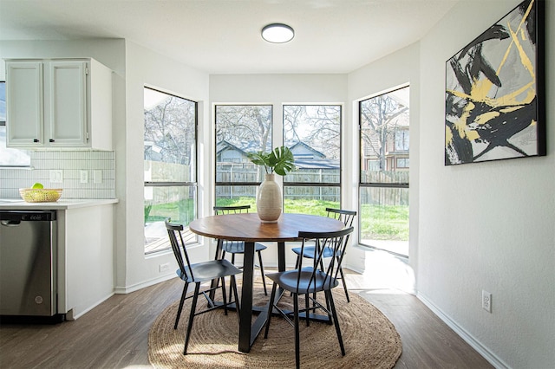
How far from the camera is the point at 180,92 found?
11.7 ft

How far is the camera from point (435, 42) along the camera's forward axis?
8.63 feet

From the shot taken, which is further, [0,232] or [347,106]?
[347,106]

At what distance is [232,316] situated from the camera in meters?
2.47

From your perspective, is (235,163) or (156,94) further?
(235,163)

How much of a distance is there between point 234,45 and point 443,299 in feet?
10.0

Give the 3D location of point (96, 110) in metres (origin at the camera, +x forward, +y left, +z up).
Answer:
(2.77, 1.68, 0.69)

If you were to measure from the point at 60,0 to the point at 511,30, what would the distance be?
3160 mm

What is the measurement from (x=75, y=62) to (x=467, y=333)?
12.7 feet

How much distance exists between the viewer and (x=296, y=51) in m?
3.19

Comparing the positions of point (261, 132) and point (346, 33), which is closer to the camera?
point (346, 33)

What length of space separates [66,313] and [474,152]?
3.33 metres

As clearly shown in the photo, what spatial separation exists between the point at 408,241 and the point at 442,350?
4.48 feet

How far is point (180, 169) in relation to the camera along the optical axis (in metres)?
3.70

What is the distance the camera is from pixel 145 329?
225cm

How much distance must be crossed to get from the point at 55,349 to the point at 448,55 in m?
3.63

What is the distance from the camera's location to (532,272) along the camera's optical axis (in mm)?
1595

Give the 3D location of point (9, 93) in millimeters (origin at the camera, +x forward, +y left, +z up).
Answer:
(2688, 2426, 819)

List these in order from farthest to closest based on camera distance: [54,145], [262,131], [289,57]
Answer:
[262,131]
[289,57]
[54,145]

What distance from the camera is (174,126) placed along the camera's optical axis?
11.9 feet

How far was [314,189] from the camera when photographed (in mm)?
3992

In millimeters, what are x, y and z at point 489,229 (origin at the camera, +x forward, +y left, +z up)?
(1938, -1382, -297)

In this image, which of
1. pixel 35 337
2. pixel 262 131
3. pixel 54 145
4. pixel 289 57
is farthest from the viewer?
pixel 262 131
